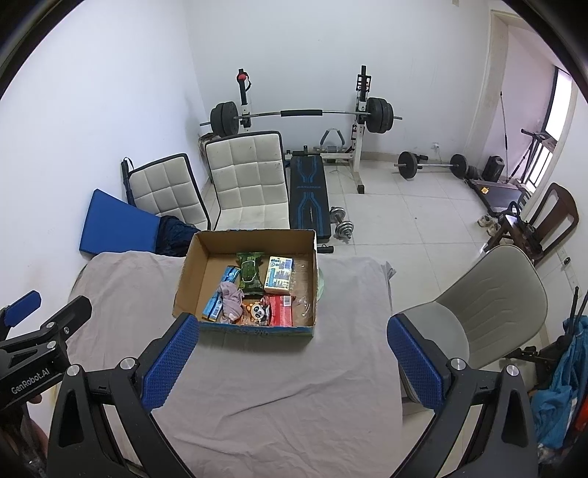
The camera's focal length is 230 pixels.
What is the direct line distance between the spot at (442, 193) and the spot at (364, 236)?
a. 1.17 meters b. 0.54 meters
a.
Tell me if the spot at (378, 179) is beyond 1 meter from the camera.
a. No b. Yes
b.
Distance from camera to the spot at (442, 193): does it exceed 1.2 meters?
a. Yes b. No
a.
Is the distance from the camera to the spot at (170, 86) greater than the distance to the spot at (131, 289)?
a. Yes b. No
a.
